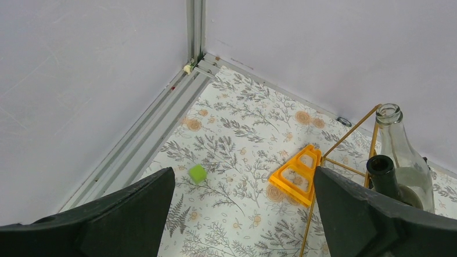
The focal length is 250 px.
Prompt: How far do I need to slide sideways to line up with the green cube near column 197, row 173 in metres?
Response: left by 0.091 metres

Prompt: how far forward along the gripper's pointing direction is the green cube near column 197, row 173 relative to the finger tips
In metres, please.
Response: about 0.174 metres

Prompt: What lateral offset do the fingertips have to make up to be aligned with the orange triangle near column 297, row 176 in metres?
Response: right by 0.108 metres

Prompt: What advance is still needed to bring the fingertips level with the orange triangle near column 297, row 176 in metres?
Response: about 0.202 metres

